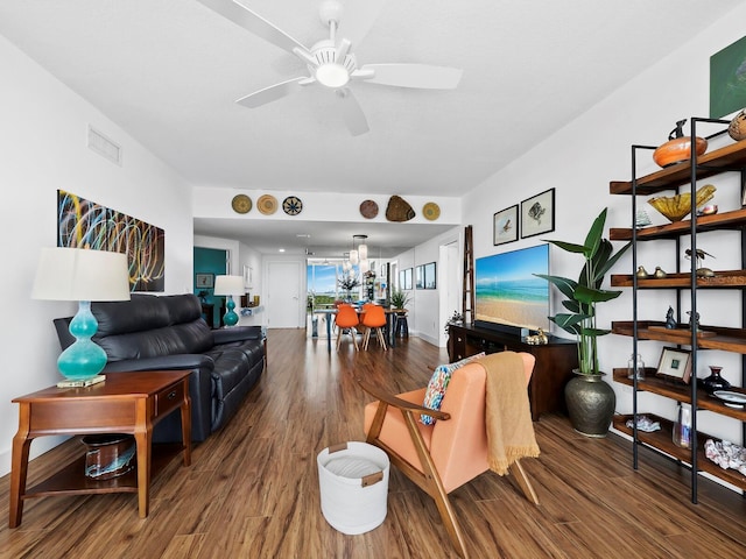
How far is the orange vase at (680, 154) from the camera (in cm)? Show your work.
Edge pixels: (652, 157), (707, 142)
True span ≈ 31.2 cm
Span in pixels = √((707 − 652)² + (157 − 142)²) = 57 px
Focal length ≈ 340 px
Depth = focal length × true span ÷ span in pixels = 340 × 31.2 ÷ 57 = 186.1 cm
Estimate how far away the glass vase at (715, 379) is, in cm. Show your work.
Edge pixels: (700, 383), (730, 383)
True span ≈ 15.7 cm
Span in pixels = 730 − 700 = 30 px
Depth = focal length × true span ÷ span in pixels = 340 × 15.7 ÷ 30 = 177.9 cm
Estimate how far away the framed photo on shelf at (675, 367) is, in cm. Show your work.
Edge pixels: (659, 360), (691, 369)
True span ≈ 20.0 cm
Span in pixels = √((691 − 659)² + (369 − 360)²) = 33 px
Depth = focal length × true span ÷ span in pixels = 340 × 20.0 ÷ 33 = 206.1 cm
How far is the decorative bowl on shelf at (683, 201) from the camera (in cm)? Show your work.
Edge pixels: (648, 203), (715, 187)
True span ≈ 39.0 cm
Span in pixels = √((715 − 648)² + (203 − 187)²) = 69 px
Depth = focal length × true span ÷ span in pixels = 340 × 39.0 ÷ 69 = 192.2 cm
